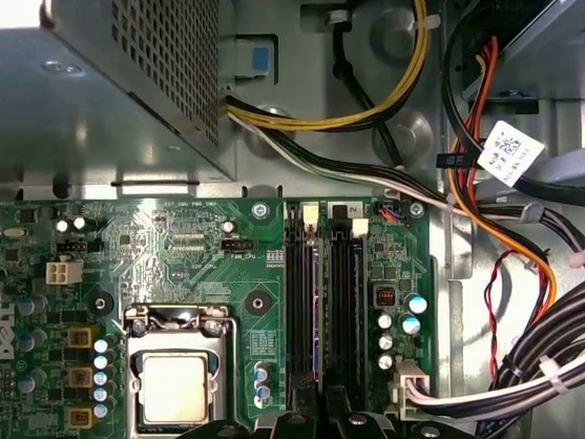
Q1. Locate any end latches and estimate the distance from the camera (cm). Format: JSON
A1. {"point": [310, 214], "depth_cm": 18.0}

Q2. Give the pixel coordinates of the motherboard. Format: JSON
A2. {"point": [169, 245]}

